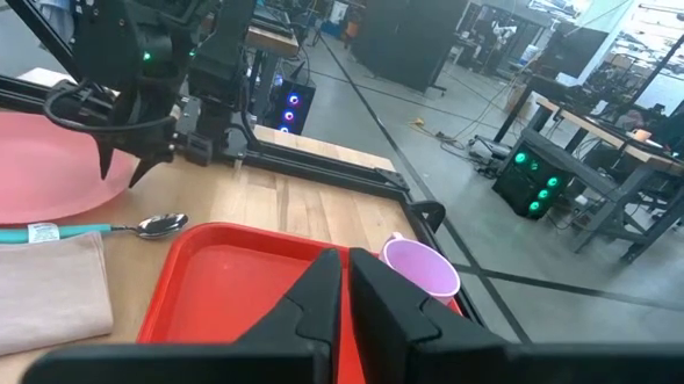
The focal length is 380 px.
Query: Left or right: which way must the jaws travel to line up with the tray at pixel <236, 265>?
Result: left
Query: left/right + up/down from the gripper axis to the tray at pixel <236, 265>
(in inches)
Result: 3.9 inches left / 6.4 inches down
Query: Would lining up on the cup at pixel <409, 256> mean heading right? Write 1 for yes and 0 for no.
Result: 1
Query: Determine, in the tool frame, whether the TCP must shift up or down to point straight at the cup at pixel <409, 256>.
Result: down
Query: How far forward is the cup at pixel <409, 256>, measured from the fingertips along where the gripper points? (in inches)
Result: 11.2 inches
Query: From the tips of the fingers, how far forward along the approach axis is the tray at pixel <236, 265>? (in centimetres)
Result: 29.6 centimetres
